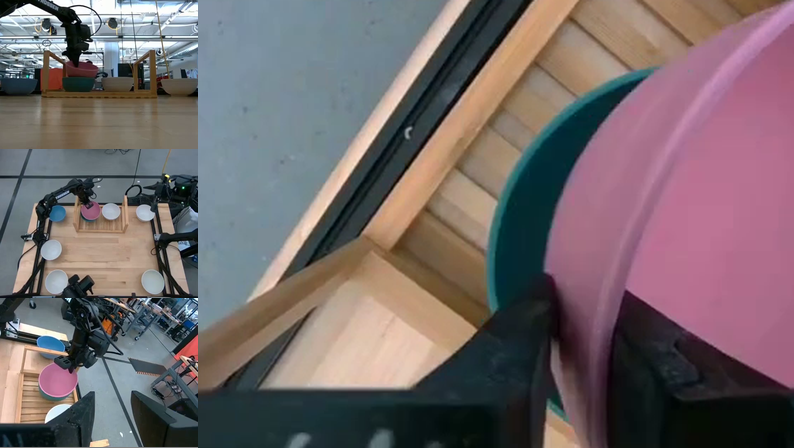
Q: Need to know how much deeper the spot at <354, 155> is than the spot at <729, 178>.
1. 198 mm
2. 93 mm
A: 2
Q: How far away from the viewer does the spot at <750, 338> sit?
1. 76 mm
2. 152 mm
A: 2
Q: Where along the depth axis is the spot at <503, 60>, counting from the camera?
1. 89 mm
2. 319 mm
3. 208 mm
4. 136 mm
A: 3
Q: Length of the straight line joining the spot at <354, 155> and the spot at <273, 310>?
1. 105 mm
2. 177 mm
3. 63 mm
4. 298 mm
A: 1
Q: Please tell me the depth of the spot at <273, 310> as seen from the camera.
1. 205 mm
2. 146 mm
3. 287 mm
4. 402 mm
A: 2
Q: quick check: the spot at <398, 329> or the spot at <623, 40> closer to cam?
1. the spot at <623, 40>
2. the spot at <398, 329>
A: 1
